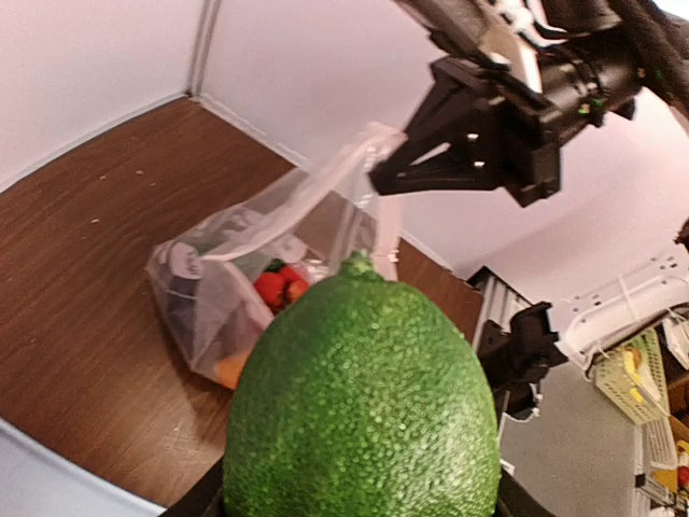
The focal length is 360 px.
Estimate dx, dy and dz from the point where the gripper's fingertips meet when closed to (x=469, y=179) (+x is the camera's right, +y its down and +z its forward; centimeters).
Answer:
(6.9, -10.7, 11.2)

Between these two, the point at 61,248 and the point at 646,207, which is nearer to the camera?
the point at 61,248

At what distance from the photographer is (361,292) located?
0.070m

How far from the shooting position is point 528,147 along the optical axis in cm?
16.4

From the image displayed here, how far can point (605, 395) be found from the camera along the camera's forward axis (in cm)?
60.6

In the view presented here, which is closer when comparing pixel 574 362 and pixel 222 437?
pixel 222 437

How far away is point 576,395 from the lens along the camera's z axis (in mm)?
571

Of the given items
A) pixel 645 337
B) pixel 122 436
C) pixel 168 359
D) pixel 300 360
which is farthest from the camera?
pixel 645 337

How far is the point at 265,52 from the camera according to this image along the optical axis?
566 mm

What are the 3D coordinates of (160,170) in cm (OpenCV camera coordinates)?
(-29.6, -15.2, 49.0)

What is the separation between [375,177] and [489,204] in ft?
1.448

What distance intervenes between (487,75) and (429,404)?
18.4 centimetres

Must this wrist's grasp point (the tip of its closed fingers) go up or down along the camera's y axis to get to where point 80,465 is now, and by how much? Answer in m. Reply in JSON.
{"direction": "down", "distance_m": 0.135}

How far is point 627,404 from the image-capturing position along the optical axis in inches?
22.83

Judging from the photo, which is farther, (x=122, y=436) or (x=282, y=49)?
(x=282, y=49)

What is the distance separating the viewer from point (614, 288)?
34.7 cm

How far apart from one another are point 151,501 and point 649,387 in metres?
0.902

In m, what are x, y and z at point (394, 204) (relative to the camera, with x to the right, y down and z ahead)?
(0.026, -0.041, 0.224)

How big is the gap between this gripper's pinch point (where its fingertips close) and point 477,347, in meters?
0.493

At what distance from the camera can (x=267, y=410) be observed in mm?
60

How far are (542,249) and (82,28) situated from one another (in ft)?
2.729

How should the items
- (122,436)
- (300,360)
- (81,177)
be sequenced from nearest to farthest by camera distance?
(300,360)
(122,436)
(81,177)

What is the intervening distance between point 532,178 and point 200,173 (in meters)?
0.490

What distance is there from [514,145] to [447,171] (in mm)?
45

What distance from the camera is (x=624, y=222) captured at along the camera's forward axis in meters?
0.490

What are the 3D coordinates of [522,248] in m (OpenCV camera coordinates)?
(0.306, -0.039, 0.607)

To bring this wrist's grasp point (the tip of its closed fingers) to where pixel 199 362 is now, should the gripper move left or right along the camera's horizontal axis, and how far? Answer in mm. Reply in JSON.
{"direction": "left", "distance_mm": 141}
